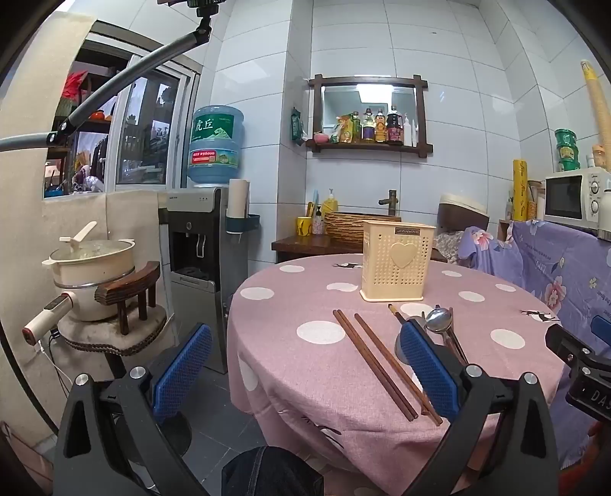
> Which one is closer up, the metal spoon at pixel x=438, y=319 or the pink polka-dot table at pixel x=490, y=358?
pink polka-dot table
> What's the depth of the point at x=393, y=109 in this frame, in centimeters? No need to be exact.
110
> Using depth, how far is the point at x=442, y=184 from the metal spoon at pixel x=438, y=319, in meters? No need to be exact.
1.18
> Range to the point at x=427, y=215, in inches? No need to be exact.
49
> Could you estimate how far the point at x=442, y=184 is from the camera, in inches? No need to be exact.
47
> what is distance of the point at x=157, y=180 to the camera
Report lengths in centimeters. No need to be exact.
98
